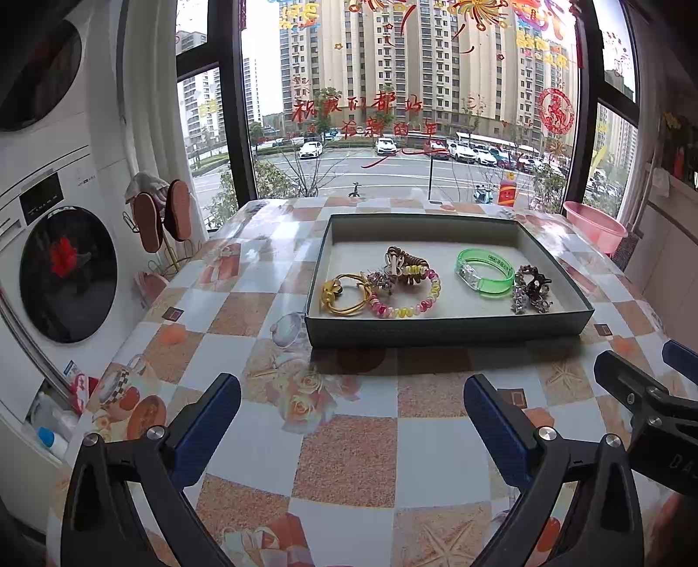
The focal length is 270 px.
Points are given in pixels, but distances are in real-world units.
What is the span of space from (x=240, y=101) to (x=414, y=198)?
0.987m

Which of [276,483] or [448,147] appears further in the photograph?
[448,147]

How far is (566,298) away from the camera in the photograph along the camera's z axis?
24.4 cm

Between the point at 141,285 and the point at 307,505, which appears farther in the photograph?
the point at 141,285

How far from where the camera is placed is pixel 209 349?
228mm

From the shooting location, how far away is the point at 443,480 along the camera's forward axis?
136 mm

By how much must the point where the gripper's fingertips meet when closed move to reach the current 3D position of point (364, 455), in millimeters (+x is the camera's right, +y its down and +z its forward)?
(8, 67, 24)

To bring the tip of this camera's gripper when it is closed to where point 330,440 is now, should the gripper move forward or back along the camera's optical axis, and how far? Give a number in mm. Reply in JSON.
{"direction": "forward", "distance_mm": 33}

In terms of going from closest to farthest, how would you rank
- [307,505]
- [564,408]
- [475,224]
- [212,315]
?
[307,505]
[564,408]
[212,315]
[475,224]

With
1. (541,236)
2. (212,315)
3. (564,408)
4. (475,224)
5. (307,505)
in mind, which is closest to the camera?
(307,505)

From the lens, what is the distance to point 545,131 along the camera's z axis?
0.879 meters

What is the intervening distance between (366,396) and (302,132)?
119.6 centimetres

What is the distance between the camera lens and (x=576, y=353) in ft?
0.648

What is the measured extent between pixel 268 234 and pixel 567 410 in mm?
445

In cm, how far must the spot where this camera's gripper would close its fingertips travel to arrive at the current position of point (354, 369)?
8.3

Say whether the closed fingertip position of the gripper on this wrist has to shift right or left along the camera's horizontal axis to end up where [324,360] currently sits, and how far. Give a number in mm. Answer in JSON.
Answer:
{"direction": "left", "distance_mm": 22}

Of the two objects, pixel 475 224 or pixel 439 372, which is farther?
pixel 475 224

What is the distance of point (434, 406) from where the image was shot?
180mm

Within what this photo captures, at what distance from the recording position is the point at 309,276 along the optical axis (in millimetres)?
311

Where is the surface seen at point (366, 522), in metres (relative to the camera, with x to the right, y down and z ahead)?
(0.009, 0.132, 0.118)

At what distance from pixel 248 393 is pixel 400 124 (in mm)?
1185

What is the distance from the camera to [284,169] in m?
1.162

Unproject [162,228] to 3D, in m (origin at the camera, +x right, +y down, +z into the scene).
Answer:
(-0.724, -0.267, 0.817)

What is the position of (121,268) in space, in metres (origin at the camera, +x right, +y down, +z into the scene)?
(-0.972, -0.126, 0.823)

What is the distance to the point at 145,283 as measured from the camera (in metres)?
0.943

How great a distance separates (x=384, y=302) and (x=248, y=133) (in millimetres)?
1202

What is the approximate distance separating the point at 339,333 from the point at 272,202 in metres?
0.428
